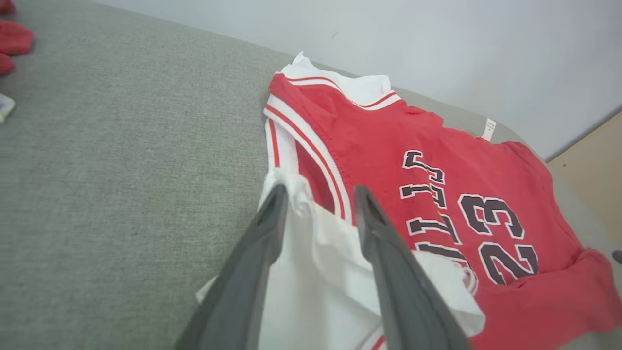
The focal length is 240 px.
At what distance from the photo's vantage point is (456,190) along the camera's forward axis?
0.24 metres

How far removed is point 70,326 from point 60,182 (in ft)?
0.23

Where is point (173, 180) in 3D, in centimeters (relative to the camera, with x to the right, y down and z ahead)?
(-7.9, -0.3, 13.4)

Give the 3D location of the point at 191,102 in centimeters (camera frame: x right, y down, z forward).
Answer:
(-9.1, -6.4, 17.7)

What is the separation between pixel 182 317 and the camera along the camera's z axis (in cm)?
10.2

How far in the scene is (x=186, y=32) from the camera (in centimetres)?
25.5

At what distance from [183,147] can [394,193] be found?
0.538 feet

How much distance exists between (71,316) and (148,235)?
1.64 inches

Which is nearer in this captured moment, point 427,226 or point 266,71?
point 427,226

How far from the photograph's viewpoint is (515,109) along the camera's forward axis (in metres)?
0.77

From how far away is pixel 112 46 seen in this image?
0.19 metres

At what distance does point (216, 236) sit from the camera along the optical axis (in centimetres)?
12.6

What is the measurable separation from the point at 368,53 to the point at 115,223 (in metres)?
0.57

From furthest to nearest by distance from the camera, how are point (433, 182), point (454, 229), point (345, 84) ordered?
1. point (345, 84)
2. point (433, 182)
3. point (454, 229)

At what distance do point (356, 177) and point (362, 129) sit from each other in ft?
0.21

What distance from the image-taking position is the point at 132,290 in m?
0.10

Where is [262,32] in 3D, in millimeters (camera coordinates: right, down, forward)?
(-96, -300, 452)

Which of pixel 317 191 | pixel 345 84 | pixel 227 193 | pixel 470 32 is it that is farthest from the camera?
pixel 470 32

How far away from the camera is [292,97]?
18.5cm

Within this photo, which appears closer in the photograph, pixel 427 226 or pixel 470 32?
pixel 427 226

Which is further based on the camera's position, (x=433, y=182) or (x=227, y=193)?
(x=433, y=182)

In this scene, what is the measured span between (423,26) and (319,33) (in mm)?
237

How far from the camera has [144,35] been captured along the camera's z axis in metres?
0.22
